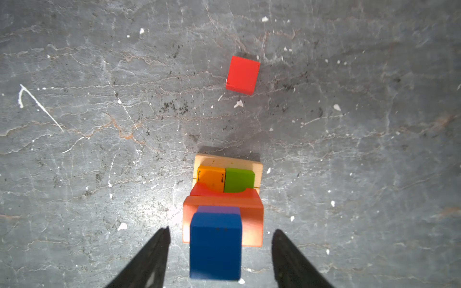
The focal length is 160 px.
(1) What is the Euclidean distance between the blue cube at pixel (x=216, y=246) and the purple cube at pixel (x=218, y=209)? Reply in plain English.
Solution: The estimated distance from the purple cube at pixel (x=218, y=209) to the blue cube at pixel (x=216, y=246) is 2cm.
(2) What is the Euclidean distance between the orange block at pixel (x=212, y=178) and the green block at pixel (x=239, y=179)? Reply in plain English.
Solution: The estimated distance from the green block at pixel (x=239, y=179) to the orange block at pixel (x=212, y=178) is 3cm.
(3) What would you say the width of the red cube at pixel (x=242, y=75) is? Reply in plain English.
Solution: For the red cube at pixel (x=242, y=75), the width is 3cm.
(4) Need the closer of the purple cube at pixel (x=218, y=209) and the red cube at pixel (x=242, y=75) to the camera. Reply in plain English.
Solution: In this photo, of the purple cube at pixel (x=218, y=209) and the red cube at pixel (x=242, y=75), the one closer to the camera is the purple cube.
